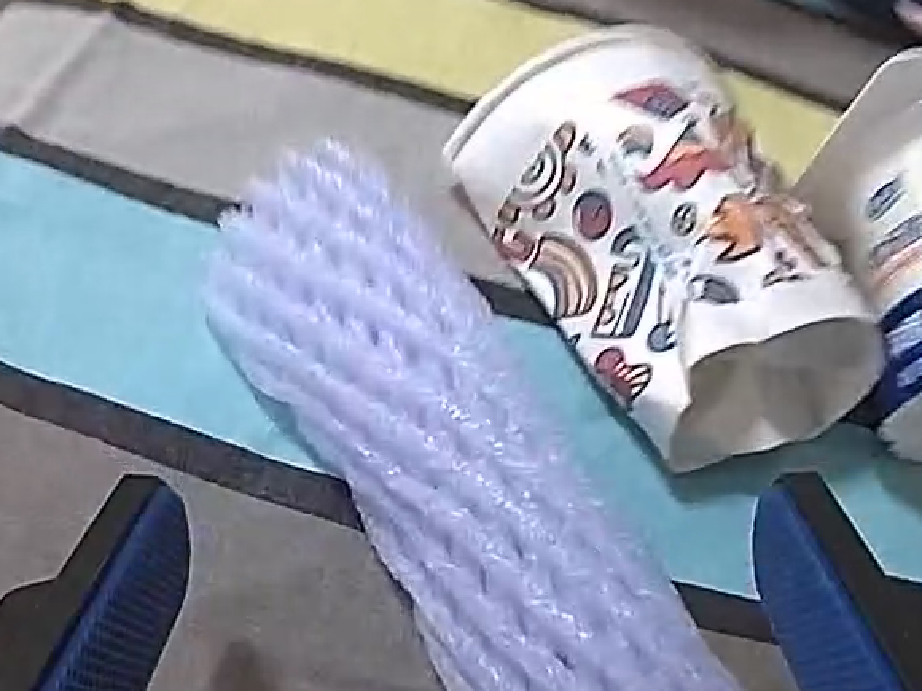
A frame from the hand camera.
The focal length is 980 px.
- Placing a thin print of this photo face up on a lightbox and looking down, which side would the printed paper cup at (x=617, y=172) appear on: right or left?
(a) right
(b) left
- a
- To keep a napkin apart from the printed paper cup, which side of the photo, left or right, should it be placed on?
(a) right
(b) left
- b
